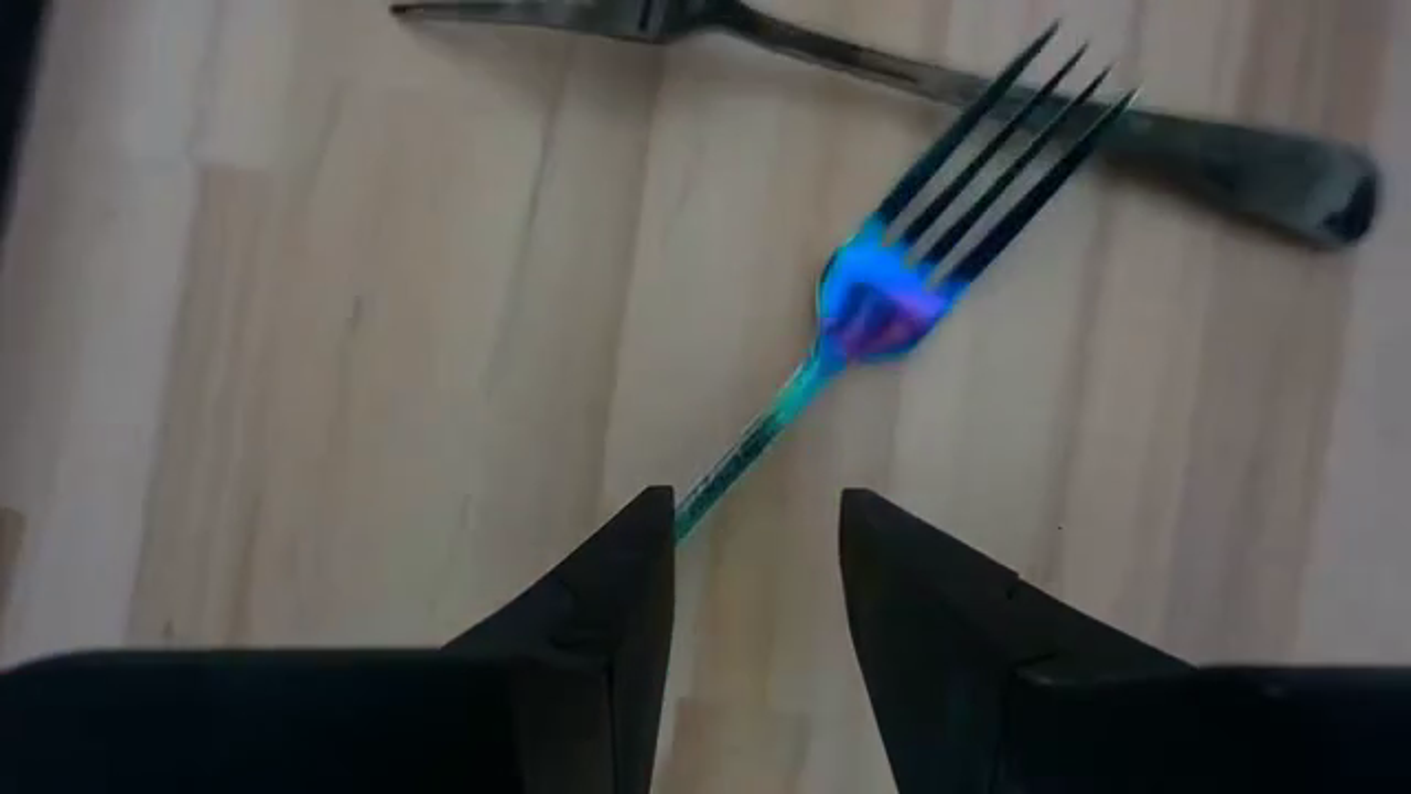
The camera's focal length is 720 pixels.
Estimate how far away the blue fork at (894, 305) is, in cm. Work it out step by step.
Physical size ~ 2.3 cm
Opposite edges: (836, 253), (926, 334)
Apparent size = sqrt((926 - 836)**2 + (334 - 253)**2) = 121 px
Depth = focal length * physical size / apparent size = 720 * 2.3 / 121 = 13.7 cm
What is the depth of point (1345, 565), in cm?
13.8
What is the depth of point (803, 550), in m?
0.14
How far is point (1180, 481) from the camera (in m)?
0.14
